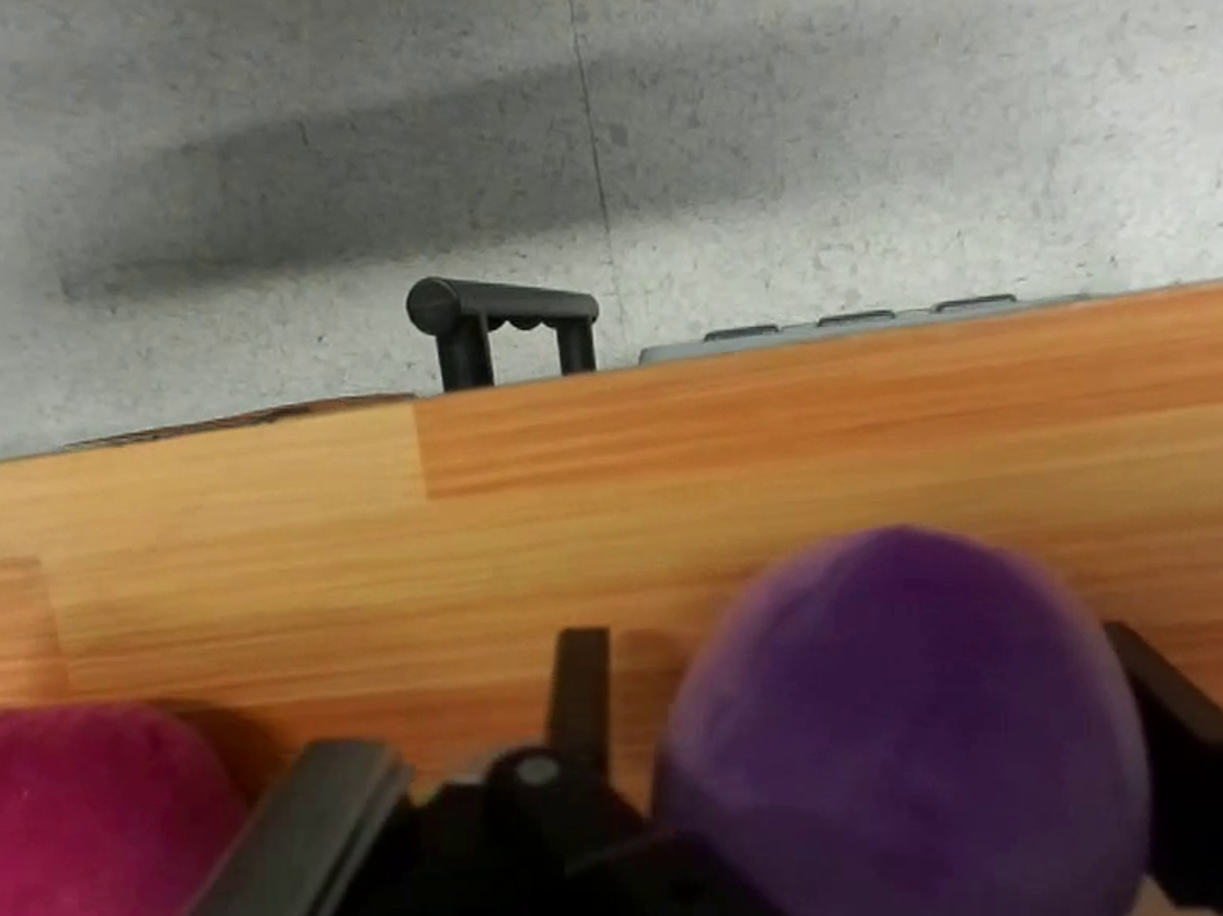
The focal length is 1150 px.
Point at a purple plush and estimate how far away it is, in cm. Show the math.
Location: (904, 759)
Endpoints: (667, 749), (1138, 727)
Span in pixels = sqrt((1138 - 667)^2 + (749 - 727)^2) = 472 px
Real span ≈ 5.6 cm
Distance from the camera = focal length * real span / span in pixels = 1150 * 5.6 / 472 = 13.6 cm
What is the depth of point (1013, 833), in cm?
12.5
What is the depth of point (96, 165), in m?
0.774
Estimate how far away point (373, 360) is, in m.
0.778
